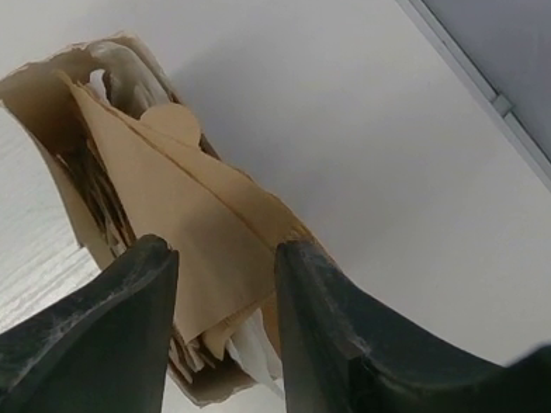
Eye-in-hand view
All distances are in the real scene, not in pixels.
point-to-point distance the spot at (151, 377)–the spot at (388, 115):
11 inches
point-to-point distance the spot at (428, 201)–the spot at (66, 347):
12 inches
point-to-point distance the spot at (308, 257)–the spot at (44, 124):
5 inches
